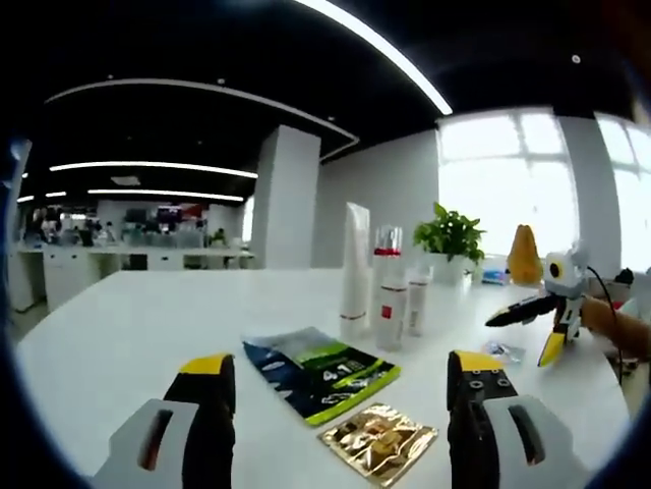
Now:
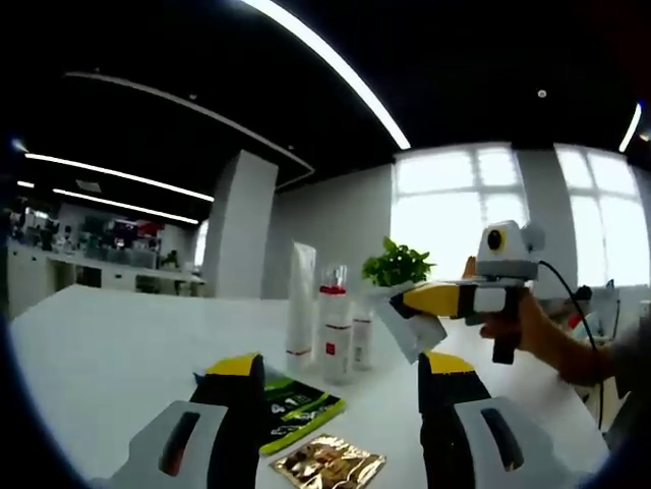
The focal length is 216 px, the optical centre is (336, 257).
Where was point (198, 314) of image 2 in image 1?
[249, 285]
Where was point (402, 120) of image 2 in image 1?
[440, 85]
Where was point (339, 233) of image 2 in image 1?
[387, 201]
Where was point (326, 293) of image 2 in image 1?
[381, 255]
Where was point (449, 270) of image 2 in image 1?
[498, 239]
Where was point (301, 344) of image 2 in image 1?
[355, 309]
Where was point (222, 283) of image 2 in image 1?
[270, 255]
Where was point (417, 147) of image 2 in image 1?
[460, 112]
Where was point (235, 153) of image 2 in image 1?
[273, 129]
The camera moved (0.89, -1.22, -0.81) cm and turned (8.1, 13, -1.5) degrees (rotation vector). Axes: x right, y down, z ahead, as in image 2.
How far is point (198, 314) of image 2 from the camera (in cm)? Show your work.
In image 1: (249, 285)
Lens distortion: too large to triangulate
Estimated depth ≈ 52.4 cm
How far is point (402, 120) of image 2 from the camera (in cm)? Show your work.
In image 1: (440, 85)
Lens distortion: too large to triangulate
Estimated depth ≈ 212.0 cm
